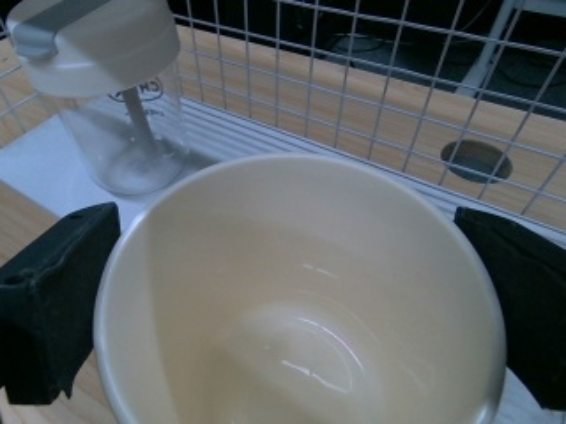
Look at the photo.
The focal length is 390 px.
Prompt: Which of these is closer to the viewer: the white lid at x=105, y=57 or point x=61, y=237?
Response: point x=61, y=237

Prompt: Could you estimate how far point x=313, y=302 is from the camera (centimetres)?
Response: 11.7 cm

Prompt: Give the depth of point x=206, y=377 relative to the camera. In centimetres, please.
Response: 9.8 cm

